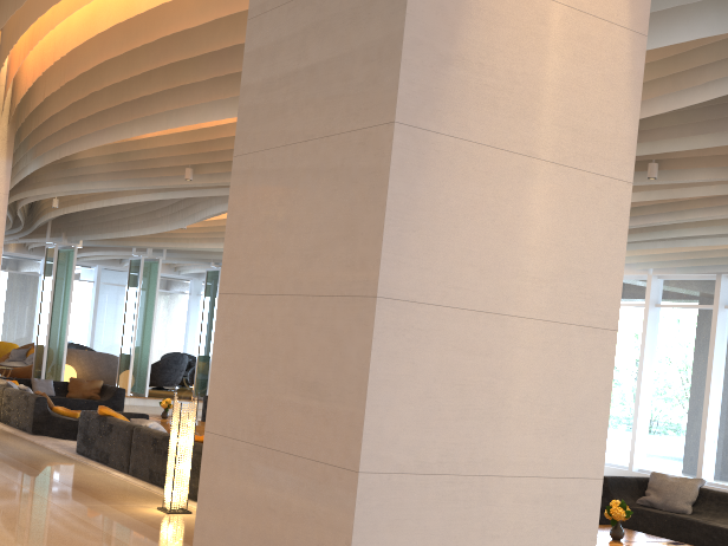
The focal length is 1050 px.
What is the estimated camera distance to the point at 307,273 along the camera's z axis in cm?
412

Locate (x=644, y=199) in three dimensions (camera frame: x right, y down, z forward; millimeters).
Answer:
(2825, -737, 10654)

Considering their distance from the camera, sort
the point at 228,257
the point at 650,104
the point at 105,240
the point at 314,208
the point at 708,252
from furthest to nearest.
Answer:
the point at 105,240, the point at 708,252, the point at 650,104, the point at 228,257, the point at 314,208

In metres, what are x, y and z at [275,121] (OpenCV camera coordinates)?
(-0.37, -0.64, 4.50)

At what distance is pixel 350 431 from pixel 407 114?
3.79ft

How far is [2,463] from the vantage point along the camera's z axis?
11896 mm

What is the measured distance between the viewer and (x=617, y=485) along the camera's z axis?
1167cm

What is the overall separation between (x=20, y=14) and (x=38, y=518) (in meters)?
4.18

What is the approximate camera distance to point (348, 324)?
12.6 feet

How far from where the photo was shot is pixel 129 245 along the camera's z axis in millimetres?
22577

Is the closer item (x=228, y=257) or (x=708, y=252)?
(x=228, y=257)

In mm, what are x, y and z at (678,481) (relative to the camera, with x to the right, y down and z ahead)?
(3513, 2327, 11594)

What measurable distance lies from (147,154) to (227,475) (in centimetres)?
879

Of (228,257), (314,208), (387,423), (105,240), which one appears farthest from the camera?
(105,240)

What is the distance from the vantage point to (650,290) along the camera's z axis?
17.6 meters

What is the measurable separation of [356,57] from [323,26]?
0.32 metres

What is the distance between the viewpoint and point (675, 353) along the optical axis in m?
17.3

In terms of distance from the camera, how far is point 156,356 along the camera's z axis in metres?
31.8

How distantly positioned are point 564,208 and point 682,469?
13.7 meters

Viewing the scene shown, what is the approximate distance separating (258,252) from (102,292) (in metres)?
27.4

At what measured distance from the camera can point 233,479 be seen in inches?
174

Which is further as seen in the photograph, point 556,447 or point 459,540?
point 556,447

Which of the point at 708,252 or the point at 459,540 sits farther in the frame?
the point at 708,252
